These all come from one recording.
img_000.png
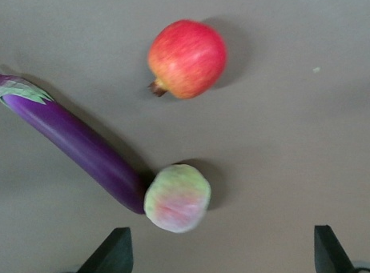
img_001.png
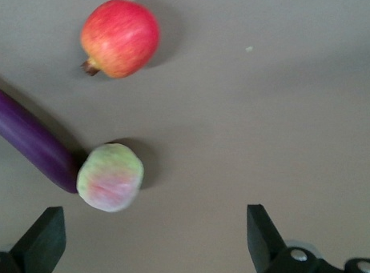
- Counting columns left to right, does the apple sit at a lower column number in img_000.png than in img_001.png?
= no
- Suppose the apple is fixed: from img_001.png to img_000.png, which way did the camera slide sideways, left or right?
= left
